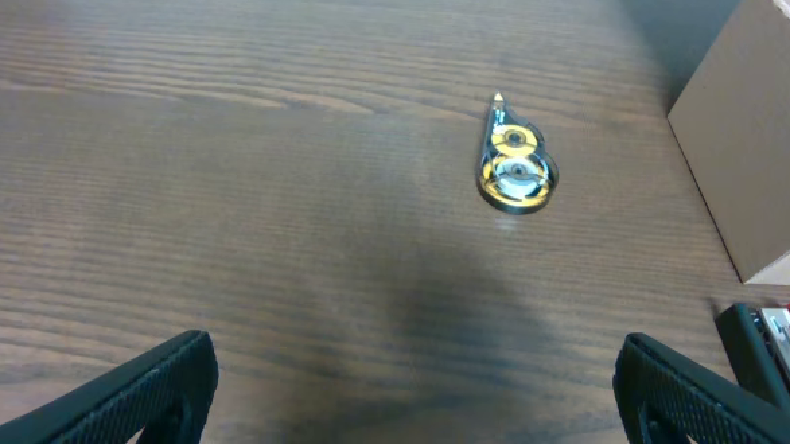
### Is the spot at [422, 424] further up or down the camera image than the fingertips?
down

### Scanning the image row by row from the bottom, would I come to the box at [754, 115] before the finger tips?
no

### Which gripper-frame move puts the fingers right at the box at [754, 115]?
right by 7.0 in, up by 0.6 in, forward by 6.0 in

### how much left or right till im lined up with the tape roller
right by 2.5 in

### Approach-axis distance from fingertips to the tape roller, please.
6.7 in

